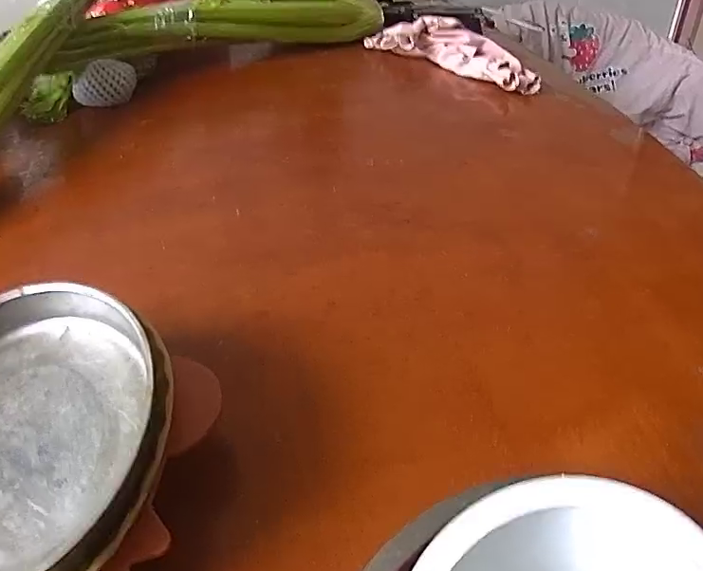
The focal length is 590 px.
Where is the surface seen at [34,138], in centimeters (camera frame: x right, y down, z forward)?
(-29.1, -15.9, 48.4)

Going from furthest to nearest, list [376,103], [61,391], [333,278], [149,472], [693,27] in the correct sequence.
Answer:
1. [693,27]
2. [376,103]
3. [333,278]
4. [61,391]
5. [149,472]

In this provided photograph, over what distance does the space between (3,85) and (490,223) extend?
0.38 meters

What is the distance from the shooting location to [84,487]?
0.18m

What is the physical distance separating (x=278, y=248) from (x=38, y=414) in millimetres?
168

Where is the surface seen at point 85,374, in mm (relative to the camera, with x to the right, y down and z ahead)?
(-107, 30, 216)

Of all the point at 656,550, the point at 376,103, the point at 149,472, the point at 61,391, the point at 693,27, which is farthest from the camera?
the point at 693,27

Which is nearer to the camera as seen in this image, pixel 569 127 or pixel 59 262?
pixel 59 262

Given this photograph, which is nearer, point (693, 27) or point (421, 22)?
point (421, 22)

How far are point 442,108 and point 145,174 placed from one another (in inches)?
10.30

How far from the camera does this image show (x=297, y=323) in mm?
285

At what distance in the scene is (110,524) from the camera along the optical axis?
156mm

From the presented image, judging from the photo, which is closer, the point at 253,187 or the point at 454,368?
the point at 454,368

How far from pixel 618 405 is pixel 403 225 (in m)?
0.17

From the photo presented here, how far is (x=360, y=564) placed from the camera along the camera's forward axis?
0.621ft

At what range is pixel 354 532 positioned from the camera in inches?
7.87

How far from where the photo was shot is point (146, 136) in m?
0.46

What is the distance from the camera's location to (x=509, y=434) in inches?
9.33

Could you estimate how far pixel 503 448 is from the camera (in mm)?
232

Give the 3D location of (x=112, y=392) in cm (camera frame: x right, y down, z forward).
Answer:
(-9.1, 3.7, 20.7)

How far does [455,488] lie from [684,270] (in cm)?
24.4

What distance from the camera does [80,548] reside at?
0.15m

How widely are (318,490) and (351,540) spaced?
25 millimetres
